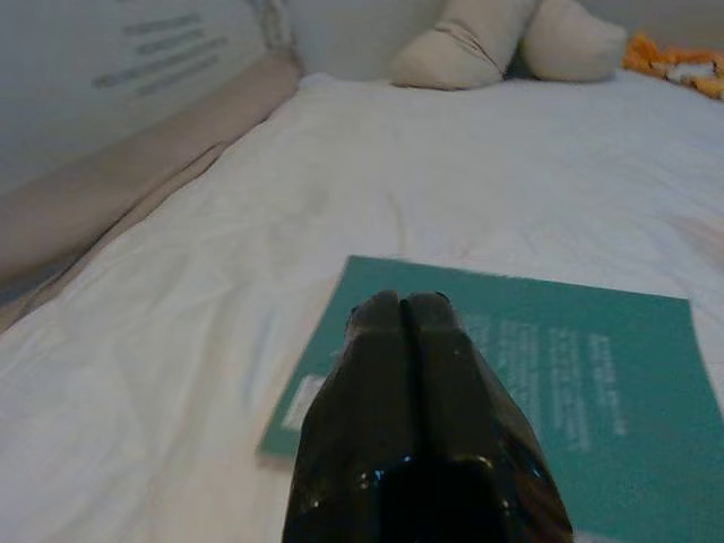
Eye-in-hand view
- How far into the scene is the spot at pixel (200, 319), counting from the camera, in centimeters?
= 31.0
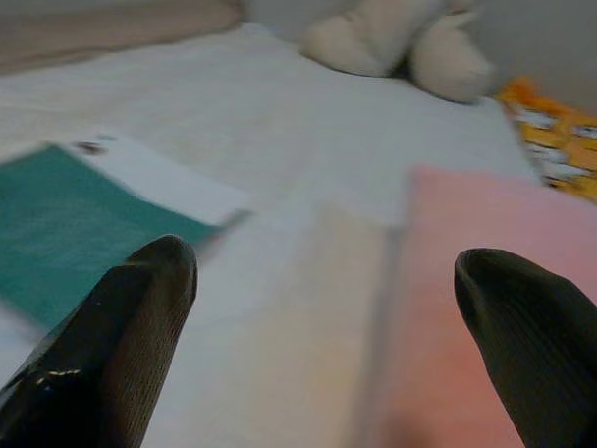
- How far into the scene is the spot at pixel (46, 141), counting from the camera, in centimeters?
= 43.7
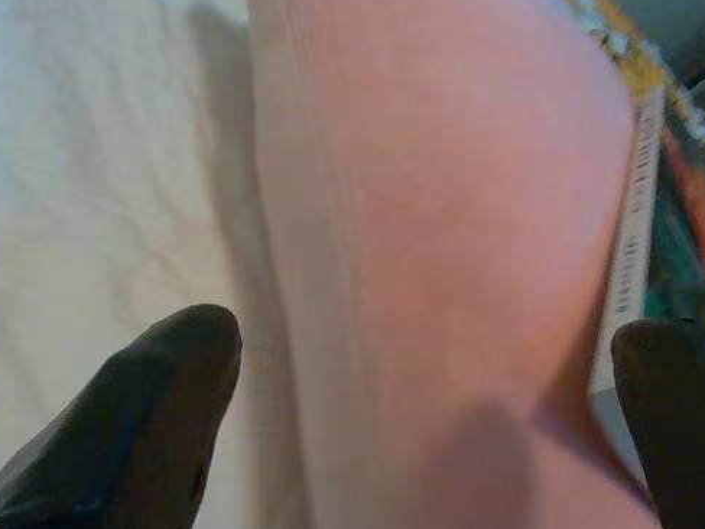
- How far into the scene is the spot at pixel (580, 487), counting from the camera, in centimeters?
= 12.1
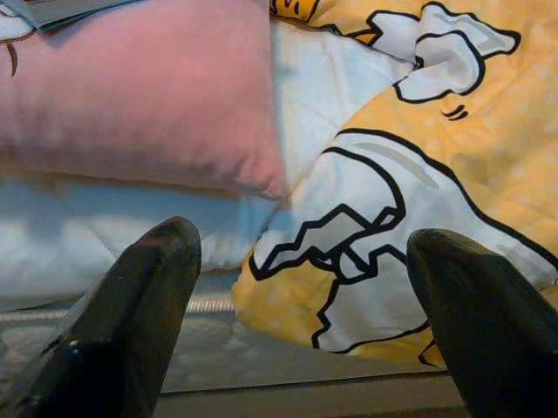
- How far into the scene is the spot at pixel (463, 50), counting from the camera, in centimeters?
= 35.4
